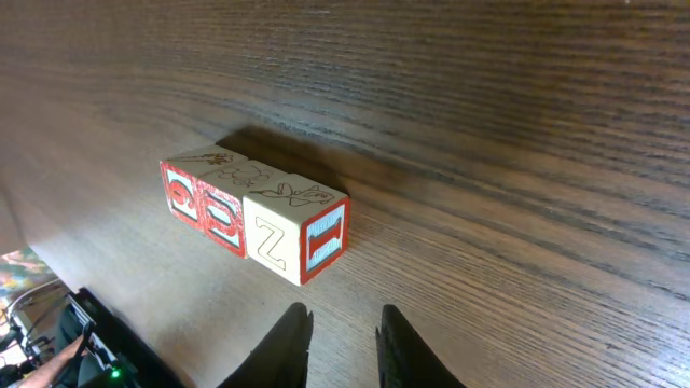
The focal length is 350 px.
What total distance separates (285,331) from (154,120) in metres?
0.194

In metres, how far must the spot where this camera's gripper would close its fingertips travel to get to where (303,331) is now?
0.013

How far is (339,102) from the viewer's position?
0.130 metres

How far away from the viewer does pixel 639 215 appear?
3.41 inches

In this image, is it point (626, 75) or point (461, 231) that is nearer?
point (626, 75)

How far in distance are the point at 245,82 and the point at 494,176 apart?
0.113 meters

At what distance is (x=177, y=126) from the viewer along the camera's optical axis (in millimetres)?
205

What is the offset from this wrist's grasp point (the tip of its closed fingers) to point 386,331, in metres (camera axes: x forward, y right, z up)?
(-0.014, 0.011, 0.003)

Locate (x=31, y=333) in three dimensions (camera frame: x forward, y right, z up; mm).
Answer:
(1656, -1481, -673)

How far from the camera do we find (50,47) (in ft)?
0.931

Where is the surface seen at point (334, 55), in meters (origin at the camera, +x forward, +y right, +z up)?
(0.124, -0.003, 0.049)

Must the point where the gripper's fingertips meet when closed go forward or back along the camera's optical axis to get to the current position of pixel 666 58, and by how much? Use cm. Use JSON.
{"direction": "back", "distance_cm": 2.0}

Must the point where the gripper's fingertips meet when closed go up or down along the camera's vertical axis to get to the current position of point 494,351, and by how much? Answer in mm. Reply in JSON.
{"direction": "down", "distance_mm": 23}

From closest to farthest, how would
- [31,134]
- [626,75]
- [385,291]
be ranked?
[626,75] < [385,291] < [31,134]

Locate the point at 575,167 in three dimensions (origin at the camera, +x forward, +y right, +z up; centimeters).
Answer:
(9.2, 6.2, 0.7)

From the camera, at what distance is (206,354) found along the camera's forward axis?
31.0cm

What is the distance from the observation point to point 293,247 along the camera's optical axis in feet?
0.413

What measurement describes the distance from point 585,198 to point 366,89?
0.074 metres

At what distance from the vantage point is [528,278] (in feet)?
0.358

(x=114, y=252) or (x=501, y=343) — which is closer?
(x=501, y=343)

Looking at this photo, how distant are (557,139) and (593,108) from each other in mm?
11

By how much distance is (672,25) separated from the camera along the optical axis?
0.073 metres

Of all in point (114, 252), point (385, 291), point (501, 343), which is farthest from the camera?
point (114, 252)

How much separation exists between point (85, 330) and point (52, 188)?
0.643 ft

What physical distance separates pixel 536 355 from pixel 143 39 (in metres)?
0.240

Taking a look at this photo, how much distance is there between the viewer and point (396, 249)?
5.41 inches

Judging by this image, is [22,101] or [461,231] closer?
[461,231]
